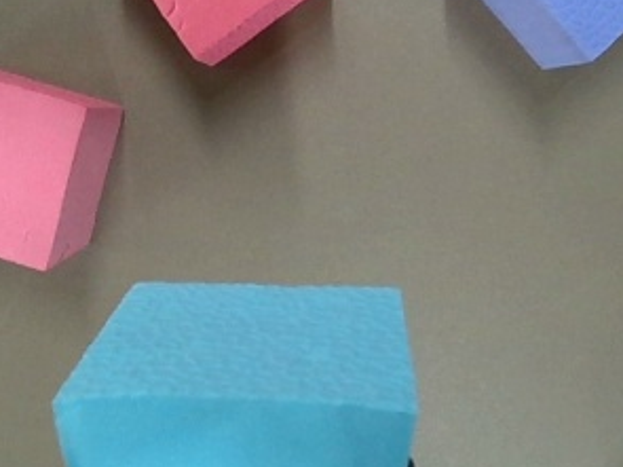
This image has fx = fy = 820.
If I'm looking through this camera, how far away is the spot at pixel (541, 172)?
a: 126cm
b: 17cm
c: 34cm
d: 65cm
c
The spot at pixel (529, 102) and the spot at pixel (178, 132): distance?
a: 14cm
b: 29cm
a
Depth of the spot at pixel (273, 419) from the viewer?
a: 4cm
b: 14cm
c: 8cm
d: 24cm
b
i need the depth for the spot at pixel (419, 187)
a: 34cm
b: 65cm
c: 17cm
a
Camera distance of the spot at pixel (193, 174)?
a: 33cm
b: 12cm
c: 20cm
d: 7cm
a
Could you estimate how far the spot at pixel (178, 132) is from the camera?
a: 33cm
b: 73cm
c: 158cm
a
